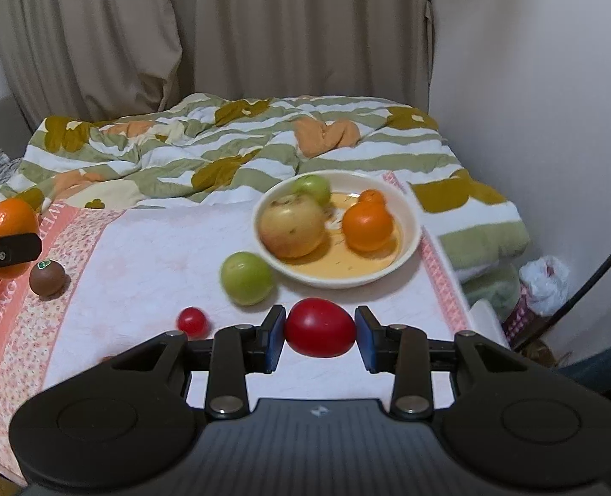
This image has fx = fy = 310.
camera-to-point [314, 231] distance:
33.7 centimeters.
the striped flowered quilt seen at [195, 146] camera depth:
99.3 centimeters.
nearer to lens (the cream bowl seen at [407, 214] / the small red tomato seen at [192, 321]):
The small red tomato.
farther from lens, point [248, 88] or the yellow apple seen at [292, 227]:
Point [248, 88].
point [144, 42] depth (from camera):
101.6 centimeters.
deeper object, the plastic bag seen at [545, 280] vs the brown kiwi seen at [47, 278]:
The plastic bag.
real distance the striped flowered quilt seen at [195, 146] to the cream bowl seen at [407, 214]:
84.7 centimeters.
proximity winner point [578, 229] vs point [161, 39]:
Point [578, 229].
